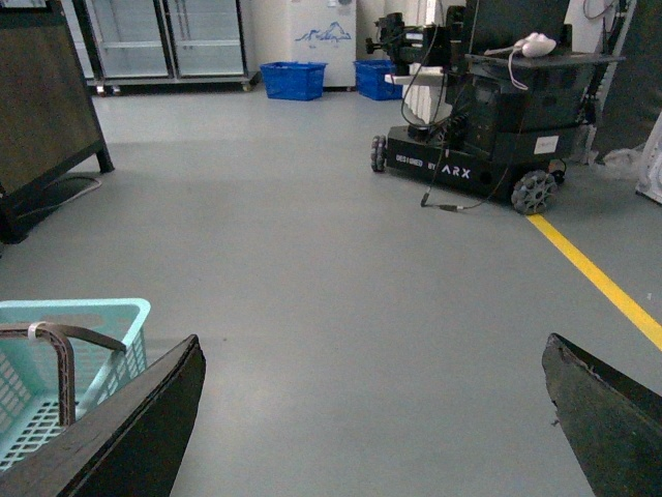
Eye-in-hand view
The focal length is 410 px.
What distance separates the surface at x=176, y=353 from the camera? The surface at x=176, y=353 sits about 8.8 cm away.
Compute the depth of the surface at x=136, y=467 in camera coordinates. The surface at x=136, y=467 sits about 7.3 cm away.
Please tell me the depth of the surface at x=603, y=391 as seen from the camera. Looks like 7.8 cm.
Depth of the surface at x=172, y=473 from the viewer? It's roughly 8.4 cm from the lens.
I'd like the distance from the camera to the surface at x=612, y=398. Its depth is about 7.6 cm.
